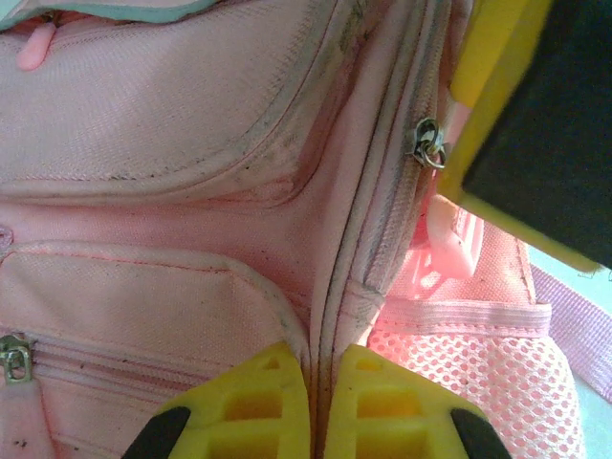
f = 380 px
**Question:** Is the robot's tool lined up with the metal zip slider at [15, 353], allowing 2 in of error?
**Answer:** No.

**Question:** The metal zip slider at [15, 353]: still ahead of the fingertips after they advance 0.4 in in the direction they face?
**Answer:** Yes.

